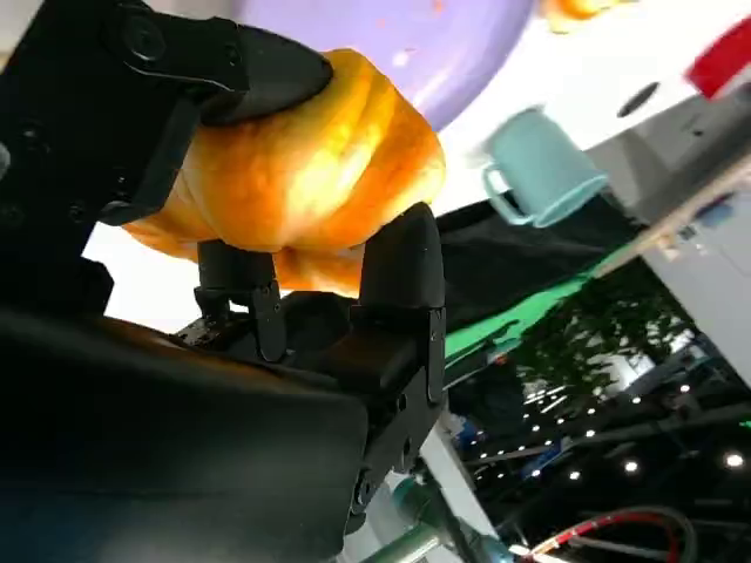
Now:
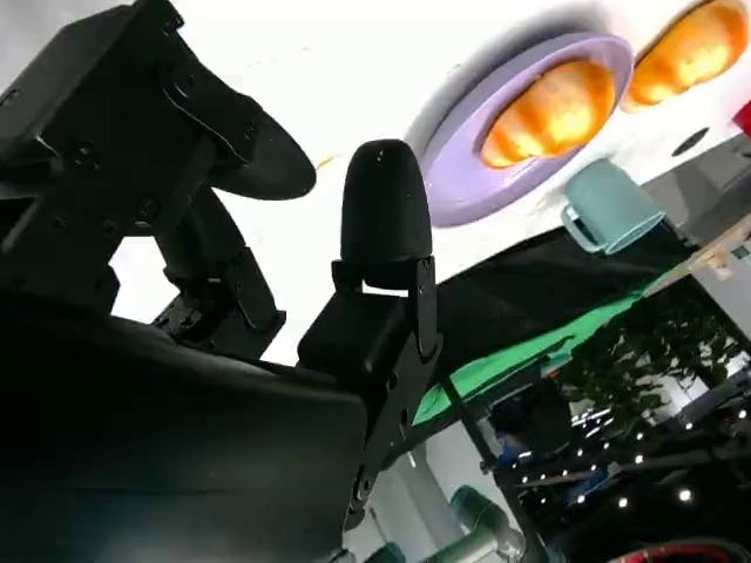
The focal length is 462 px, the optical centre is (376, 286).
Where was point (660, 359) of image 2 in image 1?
[610, 338]
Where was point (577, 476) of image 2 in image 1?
[534, 451]
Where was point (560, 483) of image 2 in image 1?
[517, 458]
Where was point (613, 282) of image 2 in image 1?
[559, 263]
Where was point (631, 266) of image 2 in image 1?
[578, 247]
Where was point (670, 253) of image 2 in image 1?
[615, 232]
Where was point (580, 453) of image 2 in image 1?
[536, 428]
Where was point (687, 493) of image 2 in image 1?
[633, 464]
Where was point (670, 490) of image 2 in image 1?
[618, 462]
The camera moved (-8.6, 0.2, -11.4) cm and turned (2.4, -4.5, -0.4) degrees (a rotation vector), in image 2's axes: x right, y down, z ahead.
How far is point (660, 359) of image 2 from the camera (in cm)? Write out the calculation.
Same point in image 1: (610, 338)
Lens distortion: small
With the camera's turn undone = (610, 338) rotated by (-2.4, 4.5, 0.4) degrees = (659, 362)
Disparity in y = 362 − 359 = 3 px, too small to triangulate
Depth by eye ≈ 366.8 cm
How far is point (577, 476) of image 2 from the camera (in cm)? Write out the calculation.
Same point in image 1: (534, 451)
Lens distortion: small
With the camera's turn undone = (534, 451) rotated by (-2.4, 4.5, 0.4) degrees = (577, 480)
Disparity in y = 480 − 476 = 4 px, too small to triangulate
Depth by eye ≈ 529.5 cm
